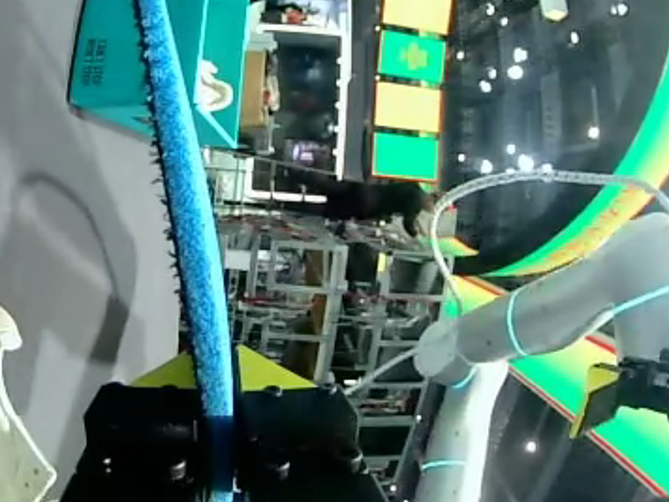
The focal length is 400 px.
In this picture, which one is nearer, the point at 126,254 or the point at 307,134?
the point at 126,254

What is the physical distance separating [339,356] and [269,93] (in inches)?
87.74

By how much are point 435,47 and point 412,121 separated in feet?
4.593

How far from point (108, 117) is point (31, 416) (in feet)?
1.196

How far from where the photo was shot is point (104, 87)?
1.046ft

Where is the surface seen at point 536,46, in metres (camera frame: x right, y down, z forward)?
(3.199, -2.812, 4.808)

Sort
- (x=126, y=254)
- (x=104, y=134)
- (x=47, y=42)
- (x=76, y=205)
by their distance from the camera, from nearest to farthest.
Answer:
(x=47, y=42) → (x=76, y=205) → (x=104, y=134) → (x=126, y=254)

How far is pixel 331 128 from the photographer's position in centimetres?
607.9

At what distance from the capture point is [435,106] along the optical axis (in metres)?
6.444

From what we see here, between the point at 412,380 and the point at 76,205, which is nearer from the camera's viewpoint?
the point at 76,205

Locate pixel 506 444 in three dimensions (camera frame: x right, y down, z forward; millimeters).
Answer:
(2608, 2776, 4871)

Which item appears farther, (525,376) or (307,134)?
(307,134)

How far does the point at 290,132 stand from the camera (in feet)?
19.523

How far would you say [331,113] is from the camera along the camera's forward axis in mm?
6019

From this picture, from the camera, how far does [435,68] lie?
6.260 m

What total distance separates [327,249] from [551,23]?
16.266 ft

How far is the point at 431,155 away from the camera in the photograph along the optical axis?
259.28 inches

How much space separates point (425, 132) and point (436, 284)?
15.366 ft

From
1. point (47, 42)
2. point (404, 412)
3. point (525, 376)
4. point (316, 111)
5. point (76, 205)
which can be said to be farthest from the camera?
point (316, 111)

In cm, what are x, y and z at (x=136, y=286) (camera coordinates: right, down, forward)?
(-33.3, 6.7, 61.6)

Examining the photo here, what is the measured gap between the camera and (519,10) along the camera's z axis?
4.923 meters

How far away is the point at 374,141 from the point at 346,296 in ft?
14.219

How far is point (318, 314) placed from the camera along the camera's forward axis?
2534 mm
